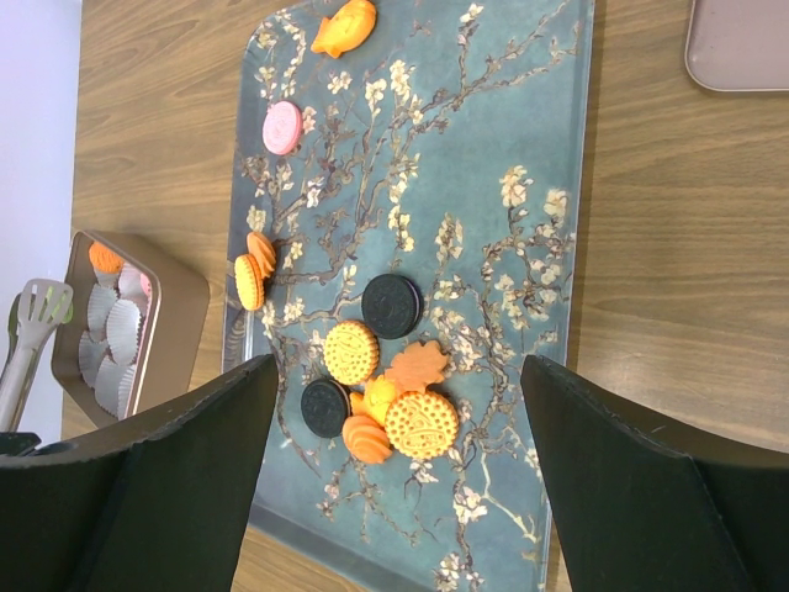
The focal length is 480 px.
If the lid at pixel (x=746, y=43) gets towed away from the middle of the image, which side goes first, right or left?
right
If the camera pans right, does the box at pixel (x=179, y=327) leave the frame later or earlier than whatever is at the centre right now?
earlier
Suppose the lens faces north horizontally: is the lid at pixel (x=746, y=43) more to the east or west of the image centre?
east
